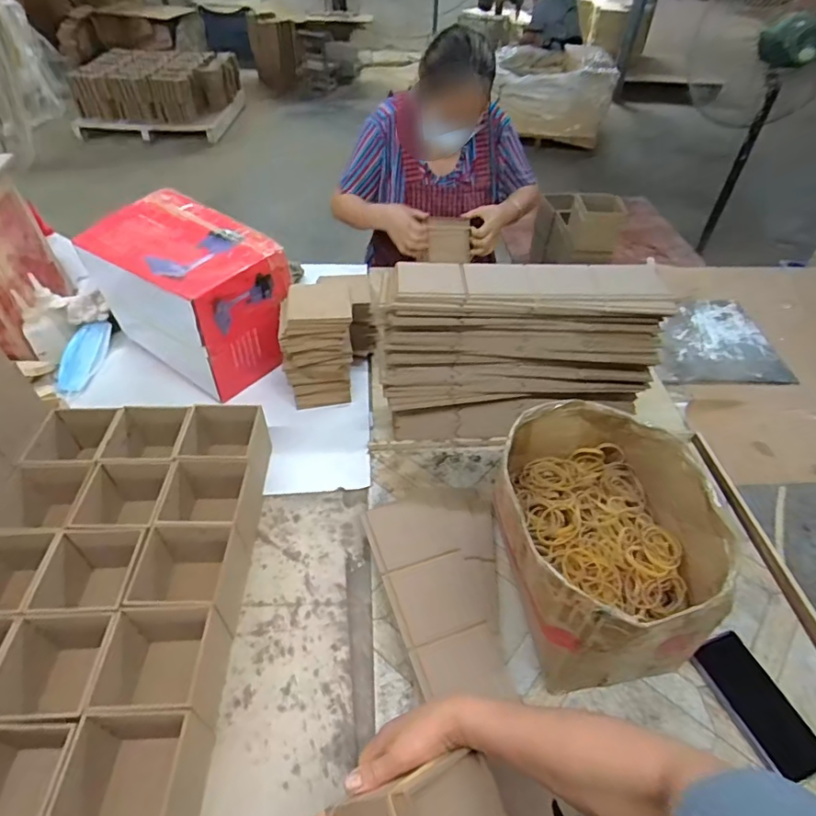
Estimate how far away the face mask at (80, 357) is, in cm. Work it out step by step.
Edges: (107, 320), (60, 393)
Physical size: about 17.6 cm
Apparent size = sqrt((107 - 60)^2 + (393 - 320)^2) = 87 px
Focal length: about 520 px
Depth = focal length * physical size / apparent size = 520 * 17.6 / 87 = 105.2 cm
